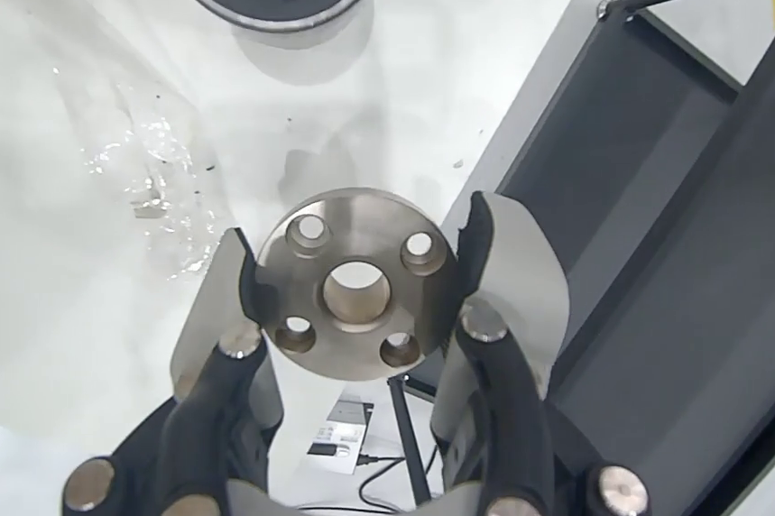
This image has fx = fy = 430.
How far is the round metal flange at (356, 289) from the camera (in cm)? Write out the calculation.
True size ≈ 5.0 cm
Edge pixels: (356, 188), (356, 380)
Size in pixels = 380 − 188 = 192 px
Depth = focal length × true size ÷ size in pixels = 430 × 5.0 ÷ 192 = 11.2 cm
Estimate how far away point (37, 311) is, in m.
0.184
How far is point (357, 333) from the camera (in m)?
0.111
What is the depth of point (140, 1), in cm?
14.6
